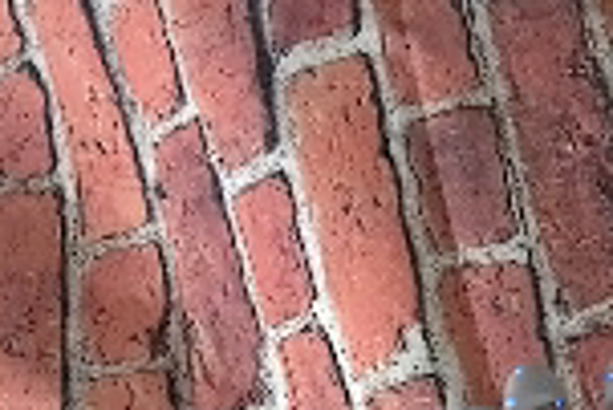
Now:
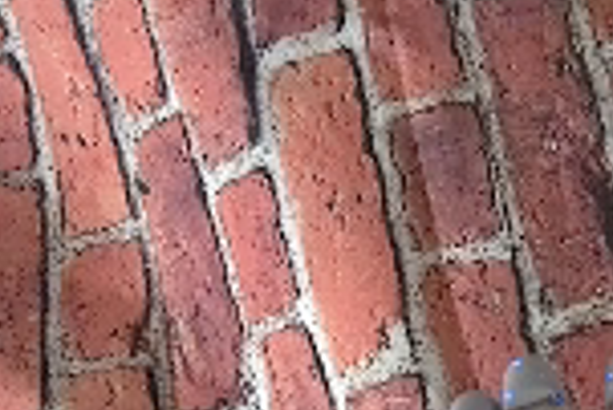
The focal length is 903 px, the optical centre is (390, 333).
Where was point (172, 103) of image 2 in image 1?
[189, 109]
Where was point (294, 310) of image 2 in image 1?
[311, 313]
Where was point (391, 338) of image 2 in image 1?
[408, 340]
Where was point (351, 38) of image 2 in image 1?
[367, 43]
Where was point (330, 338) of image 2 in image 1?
[348, 341]
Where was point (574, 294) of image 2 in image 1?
[591, 295]
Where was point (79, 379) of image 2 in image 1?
[99, 383]
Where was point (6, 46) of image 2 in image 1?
[25, 54]
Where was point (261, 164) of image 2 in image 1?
[278, 168]
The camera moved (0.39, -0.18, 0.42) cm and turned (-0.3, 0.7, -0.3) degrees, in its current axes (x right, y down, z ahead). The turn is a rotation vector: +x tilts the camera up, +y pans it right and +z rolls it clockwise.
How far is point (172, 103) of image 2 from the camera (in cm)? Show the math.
Match in image 1: (189, 109)
Lens distortion: small, but non-square pixels can throw off triangulation
Estimated depth ≈ 61.6 cm
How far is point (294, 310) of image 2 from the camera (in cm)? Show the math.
Match in image 1: (311, 313)
Lens distortion: small
Without the rotation = (311, 313) rotated by (0.3, -0.7, 0.3) degrees = (300, 308)
Shift in x = 300 - 294 = 6 px, too small to triangulate
Estimated depth ≈ 57.4 cm
